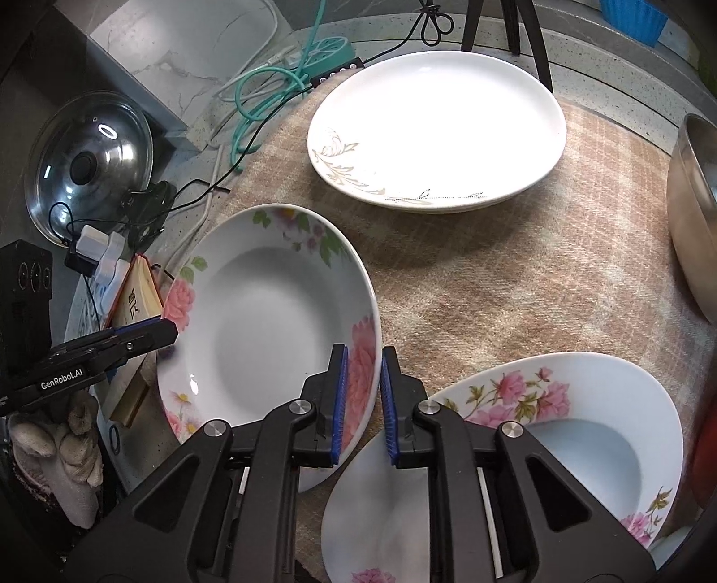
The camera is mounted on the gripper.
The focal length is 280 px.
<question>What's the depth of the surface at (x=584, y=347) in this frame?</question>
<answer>10.5 cm</answer>
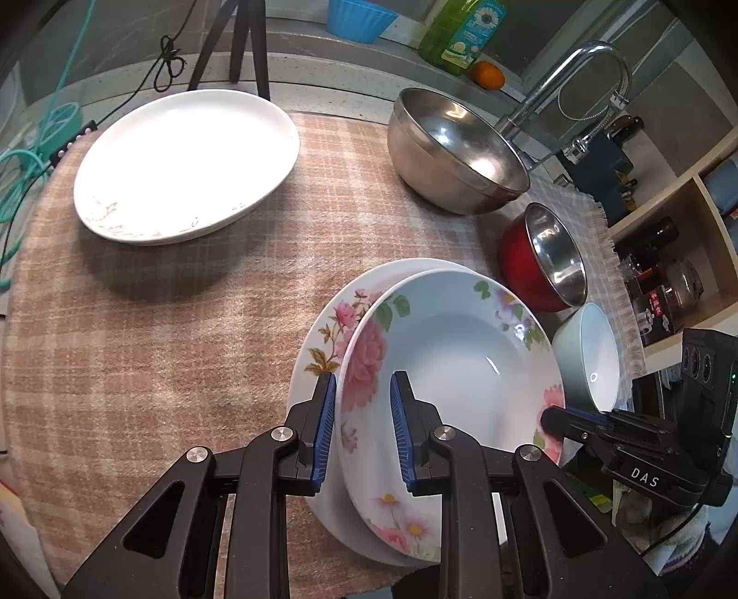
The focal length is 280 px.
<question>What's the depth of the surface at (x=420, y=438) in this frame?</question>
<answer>7.7 cm</answer>
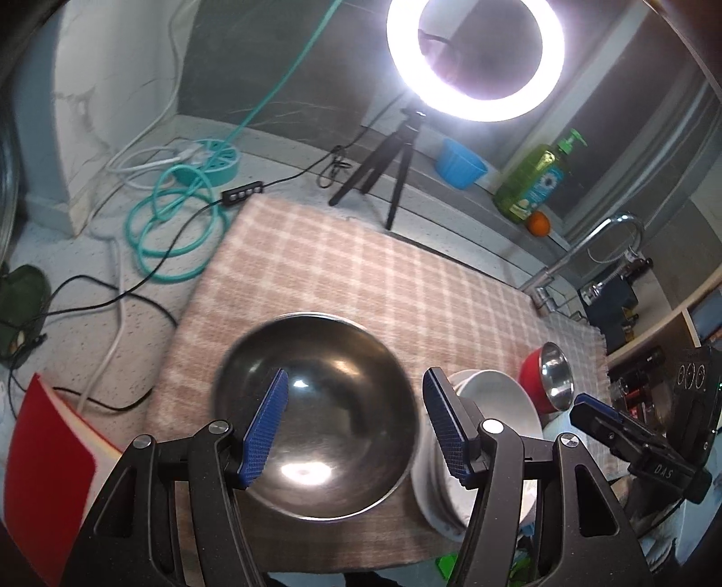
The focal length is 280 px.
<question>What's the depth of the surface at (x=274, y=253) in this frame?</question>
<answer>29.9 cm</answer>
